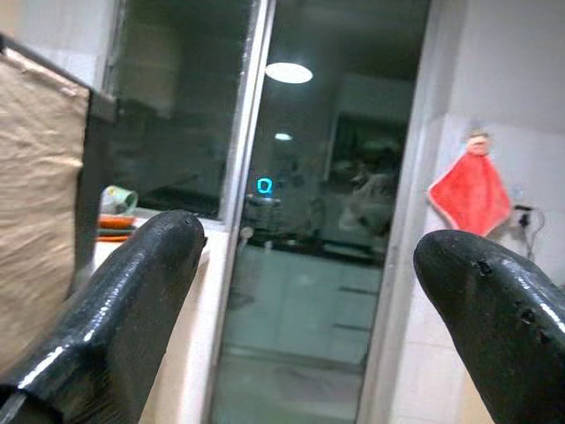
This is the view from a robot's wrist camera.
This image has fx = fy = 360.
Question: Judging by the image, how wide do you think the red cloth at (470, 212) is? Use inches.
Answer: 7.9 inches

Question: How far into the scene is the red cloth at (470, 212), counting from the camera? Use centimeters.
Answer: 99.8 centimeters

